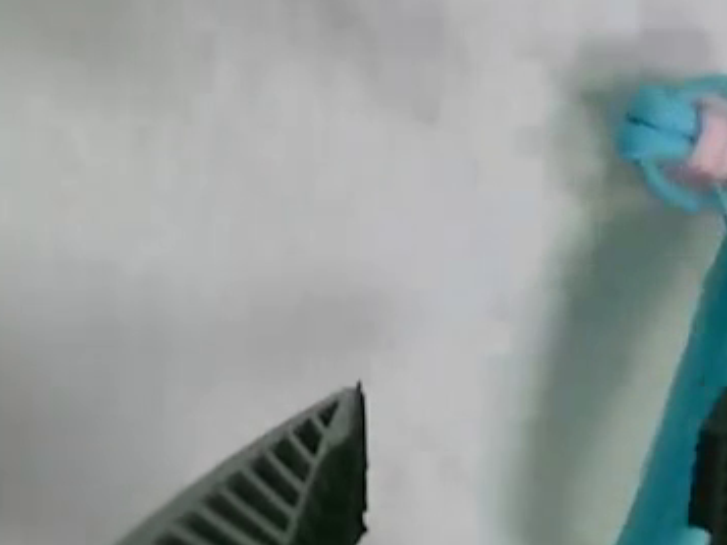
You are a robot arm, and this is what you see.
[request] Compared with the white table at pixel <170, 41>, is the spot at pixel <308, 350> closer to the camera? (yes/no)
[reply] no
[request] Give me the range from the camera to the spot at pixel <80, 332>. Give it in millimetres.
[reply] 190
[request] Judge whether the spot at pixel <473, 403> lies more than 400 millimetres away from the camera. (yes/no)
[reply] no
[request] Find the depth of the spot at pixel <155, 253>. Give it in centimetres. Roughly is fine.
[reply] 18
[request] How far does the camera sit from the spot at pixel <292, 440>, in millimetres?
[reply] 116
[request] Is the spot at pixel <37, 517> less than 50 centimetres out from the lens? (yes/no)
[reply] yes
